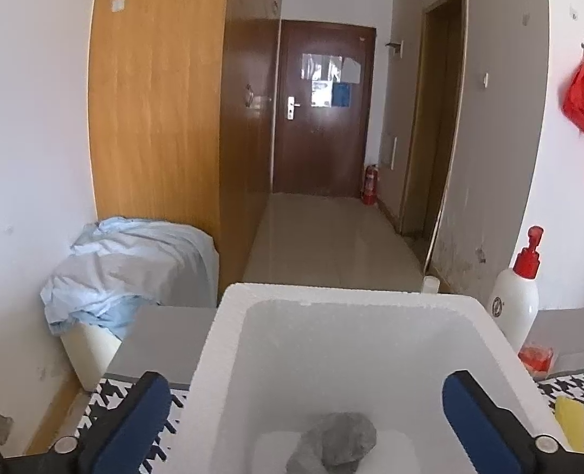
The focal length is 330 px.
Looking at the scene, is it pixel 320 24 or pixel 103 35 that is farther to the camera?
pixel 320 24

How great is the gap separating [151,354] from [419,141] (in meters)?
2.661

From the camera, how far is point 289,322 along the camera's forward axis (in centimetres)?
21.1

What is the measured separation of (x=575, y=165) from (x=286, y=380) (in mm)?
1578

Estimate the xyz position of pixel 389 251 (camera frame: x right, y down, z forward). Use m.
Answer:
(0.760, 0.108, 2.540)

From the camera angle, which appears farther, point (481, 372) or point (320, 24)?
point (320, 24)

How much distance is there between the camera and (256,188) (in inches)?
98.95

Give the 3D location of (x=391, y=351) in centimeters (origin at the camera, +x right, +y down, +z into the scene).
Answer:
(7.2, 8.2, 22.3)

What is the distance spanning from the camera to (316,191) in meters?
3.874

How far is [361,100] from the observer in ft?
11.369

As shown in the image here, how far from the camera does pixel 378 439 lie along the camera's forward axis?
0.245 m

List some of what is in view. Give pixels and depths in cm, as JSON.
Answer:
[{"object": "grey cloth", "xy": [322, 469], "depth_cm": 19.2}, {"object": "white foam box", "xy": [357, 304], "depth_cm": 21.3}]

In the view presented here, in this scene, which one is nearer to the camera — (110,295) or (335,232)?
(110,295)

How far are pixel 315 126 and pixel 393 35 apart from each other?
1401mm

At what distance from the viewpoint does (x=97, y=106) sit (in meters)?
1.148

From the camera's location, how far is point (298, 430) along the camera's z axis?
0.249 m

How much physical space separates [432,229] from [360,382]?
7.563 ft

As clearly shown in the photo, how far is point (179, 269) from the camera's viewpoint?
43.14 inches
